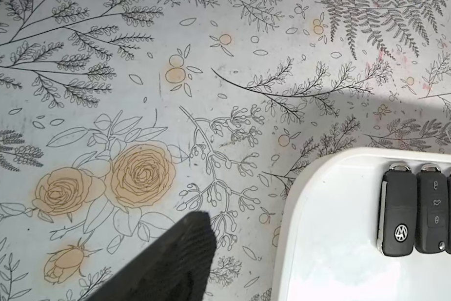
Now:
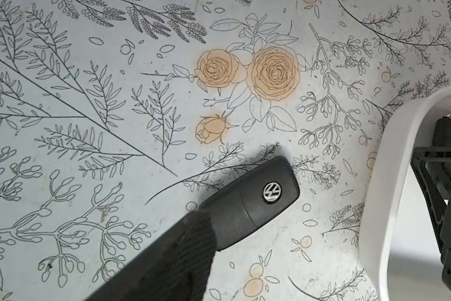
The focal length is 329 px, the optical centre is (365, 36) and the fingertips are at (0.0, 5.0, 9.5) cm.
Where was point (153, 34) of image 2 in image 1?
out of view
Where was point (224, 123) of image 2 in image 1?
[81, 252]
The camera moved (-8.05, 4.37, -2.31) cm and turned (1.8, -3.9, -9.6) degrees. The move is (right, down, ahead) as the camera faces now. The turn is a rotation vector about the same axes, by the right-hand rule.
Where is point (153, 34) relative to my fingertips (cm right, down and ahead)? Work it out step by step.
Same point in image 1: out of view, so can't triangulate
Depth ≈ 22.6 cm
Right of the camera = (x - centre x) · depth / focal length = (153 - 365) · 22.6 / 329 = -14.6 cm
Down from the camera = (y - centre y) · depth / focal length = (34 - 36) · 22.6 / 329 = -0.1 cm
Offset = (right, down, depth) - fingertips = (-14.6, -0.1, 22.6) - (0.0, 5.0, 9.5) = (-14.6, -5.1, 13.1) cm
Is that point where the fingertips would close? no
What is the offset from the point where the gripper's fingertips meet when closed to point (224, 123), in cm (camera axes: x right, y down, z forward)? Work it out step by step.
Same point in image 1: (81, 252)
Lens distortion: small
Without the rotation = (81, 252) rotated by (-1.8, 3.9, 9.6) degrees = (82, 207)
Parallax in x = 82 - 224 = -142 px
Pixels from centre = 82 - 365 = -283 px
Depth = (focal length · move right - pixels from centre · move ahead) / parallax = (329 · (-8.05) - (-283) · (-2.31)) / (-142) = (-2648.45 - 653.73) / (-142) = -3302.18 / (-142) = 23.3 cm
Right of the camera ≈ -10.0 cm
Down from the camera ≈ 5.8 cm
Offset = (right, down, depth) - fingertips = (-10.0, 5.8, 23.3) - (0.0, 5.0, 9.5) = (-10.0, 0.8, 13.8) cm
Is that point where the fingertips would close? no
